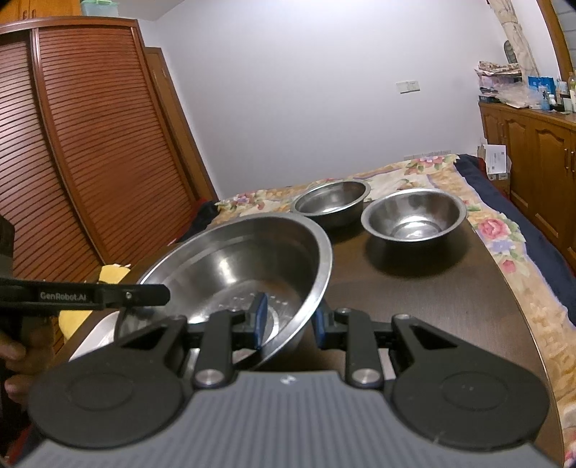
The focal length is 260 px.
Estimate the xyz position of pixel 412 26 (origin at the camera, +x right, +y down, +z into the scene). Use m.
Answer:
(0.980, -1.664, 1.464)

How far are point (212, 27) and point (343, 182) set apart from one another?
2417mm

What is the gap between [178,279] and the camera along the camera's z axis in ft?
0.712

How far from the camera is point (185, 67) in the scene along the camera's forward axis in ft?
6.809

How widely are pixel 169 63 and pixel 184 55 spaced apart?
0.204 meters

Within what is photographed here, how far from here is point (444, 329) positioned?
0.188 meters

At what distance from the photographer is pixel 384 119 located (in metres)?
1.935

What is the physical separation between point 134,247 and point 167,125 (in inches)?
29.16

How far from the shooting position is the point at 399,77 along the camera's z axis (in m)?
1.729

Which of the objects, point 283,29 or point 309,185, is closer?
point 309,185

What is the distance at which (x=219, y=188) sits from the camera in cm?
265.3

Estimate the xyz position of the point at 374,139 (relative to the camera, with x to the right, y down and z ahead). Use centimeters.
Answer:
(71.2, -79.0, 204.4)

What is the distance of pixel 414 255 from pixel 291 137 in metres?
2.124

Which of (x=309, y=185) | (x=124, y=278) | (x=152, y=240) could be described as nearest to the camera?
(x=124, y=278)

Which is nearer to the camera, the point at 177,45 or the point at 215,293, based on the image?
the point at 215,293

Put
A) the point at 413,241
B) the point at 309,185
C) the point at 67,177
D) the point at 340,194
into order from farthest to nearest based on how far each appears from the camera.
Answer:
1. the point at 309,185
2. the point at 67,177
3. the point at 340,194
4. the point at 413,241

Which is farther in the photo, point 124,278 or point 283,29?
point 283,29

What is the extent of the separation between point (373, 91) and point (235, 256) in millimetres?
2125

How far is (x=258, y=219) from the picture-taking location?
215mm

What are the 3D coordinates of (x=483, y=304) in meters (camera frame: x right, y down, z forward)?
(0.176, 0.064, 0.187)

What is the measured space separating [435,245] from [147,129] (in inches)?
57.15

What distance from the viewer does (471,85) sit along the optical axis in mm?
1546

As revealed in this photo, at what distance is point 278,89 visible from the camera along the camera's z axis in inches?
79.85
